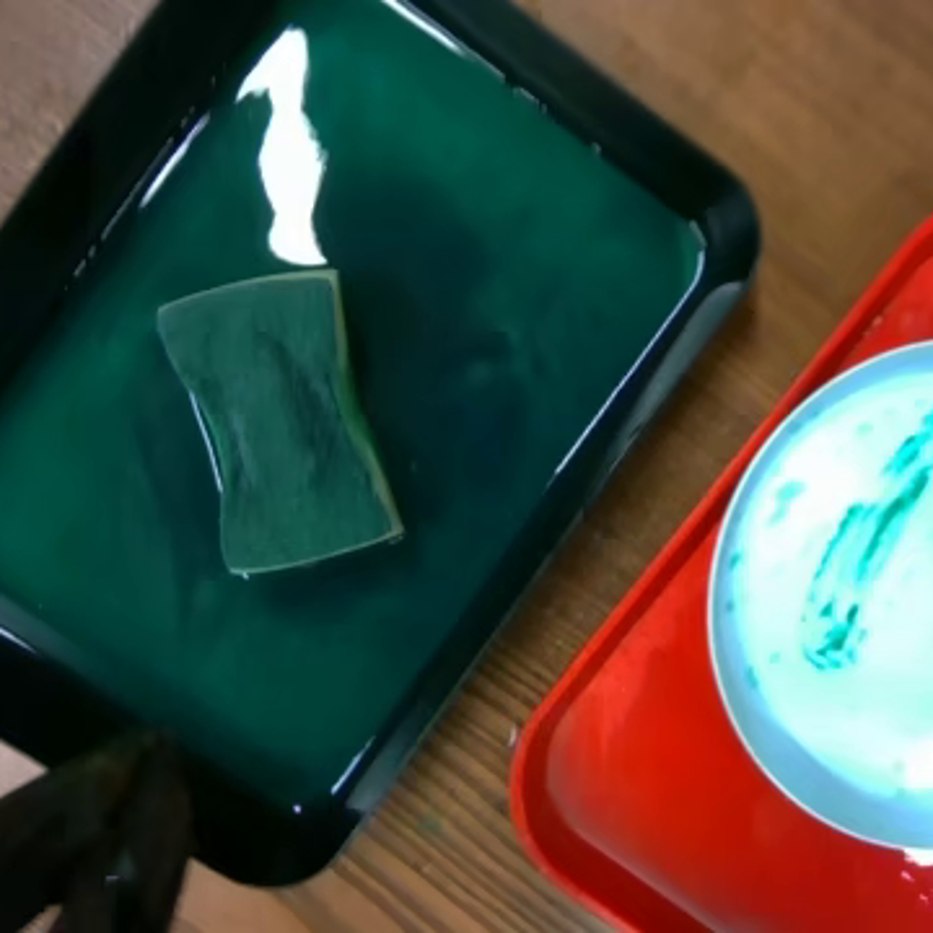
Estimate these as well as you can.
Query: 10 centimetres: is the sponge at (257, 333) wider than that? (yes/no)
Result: no
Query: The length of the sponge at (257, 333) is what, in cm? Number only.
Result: 8.8
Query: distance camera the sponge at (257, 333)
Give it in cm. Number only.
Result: 25.7
